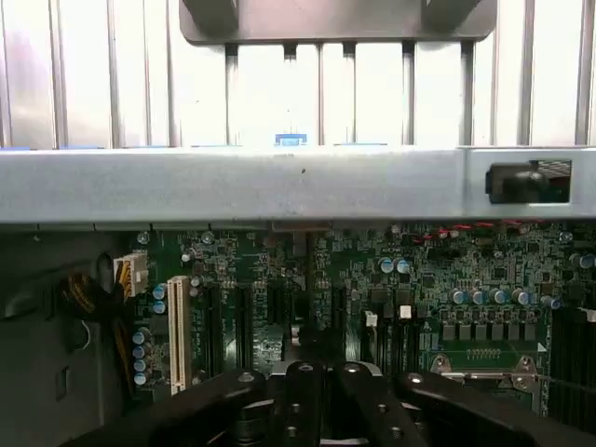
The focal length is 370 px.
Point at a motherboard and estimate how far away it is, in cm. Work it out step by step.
Pixel: (453, 300)
Endpoints: (135, 306), (552, 318)
Size in pixels = √((552 - 135)² + (318 - 306)²) = 417 px
Actual size ≈ 27.3 cm
Depth = focal length × actual size / size in pixels = 370 × 27.3 / 417 = 24.2 cm
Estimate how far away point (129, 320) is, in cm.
23.6
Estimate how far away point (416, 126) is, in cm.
24.8
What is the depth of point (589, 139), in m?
0.246
